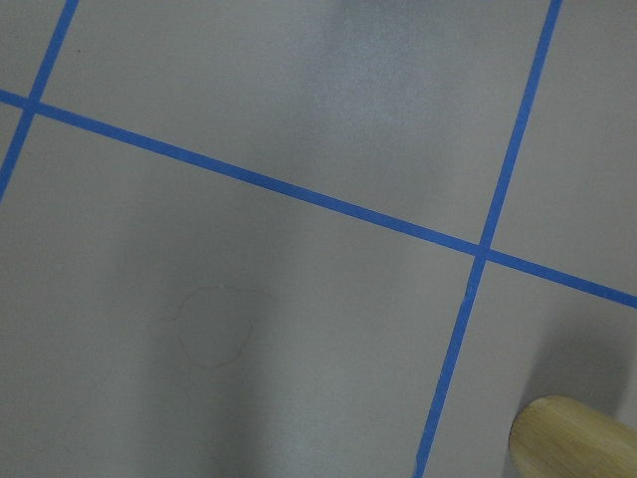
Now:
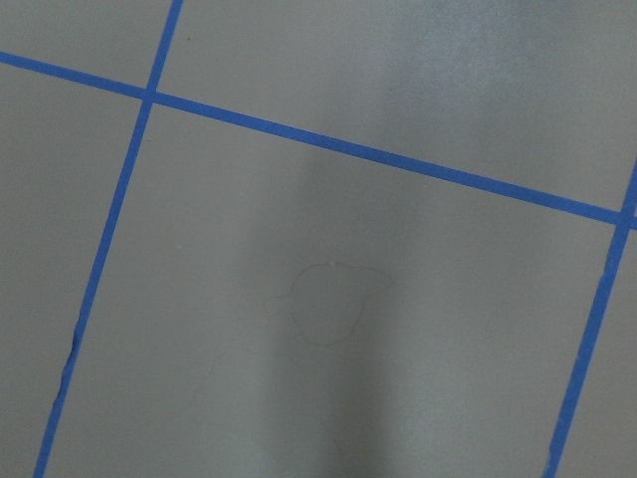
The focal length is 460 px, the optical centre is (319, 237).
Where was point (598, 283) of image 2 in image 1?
[460, 307]
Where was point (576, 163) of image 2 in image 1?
[444, 200]
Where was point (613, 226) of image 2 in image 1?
[472, 257]
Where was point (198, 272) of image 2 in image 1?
[78, 293]
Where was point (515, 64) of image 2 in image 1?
[395, 108]
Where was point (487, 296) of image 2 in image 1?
[365, 318]
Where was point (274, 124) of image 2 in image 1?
[166, 146]
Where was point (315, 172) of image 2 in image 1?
[206, 196]
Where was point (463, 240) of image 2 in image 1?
[345, 266]
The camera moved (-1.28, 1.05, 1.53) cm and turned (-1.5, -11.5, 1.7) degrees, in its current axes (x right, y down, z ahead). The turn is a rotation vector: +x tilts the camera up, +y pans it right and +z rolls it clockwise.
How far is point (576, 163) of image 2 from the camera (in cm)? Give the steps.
Same point in image 1: (444, 200)
Lens distortion: small
Corrected for the turn = (444, 200) rotated by (1.5, 11.5, -1.7) degrees = (549, 179)
Disparity in x = 549 - 576 = -27 px
Pixels from centre = 549 - 319 = 230 px
Depth = (focal length · move right - pixels from centre · move ahead) / disparity = (460 · (-1.28) - 230 · 1.53) / (-27) = (-588.8 - 351.9) / (-27) = -940.7 / (-27) = 34.8 cm
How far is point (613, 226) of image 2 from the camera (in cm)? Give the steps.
Same point in image 1: (472, 257)
Lens distortion: small
Corrected for the turn = (472, 257) rotated by (1.5, 11.5, -1.7) degrees = (584, 240)
Disparity in x = 584 - 613 = -29 px
Pixels from centre = 584 - 319 = 265 px
Depth = (focal length · move right - pixels from centre · move ahead) / disparity = (460 · (-1.28) - 265 · 1.53) / (-29) = (-588.8 - 405.45) / (-29) = -994.25 / (-29) = 34.3 cm
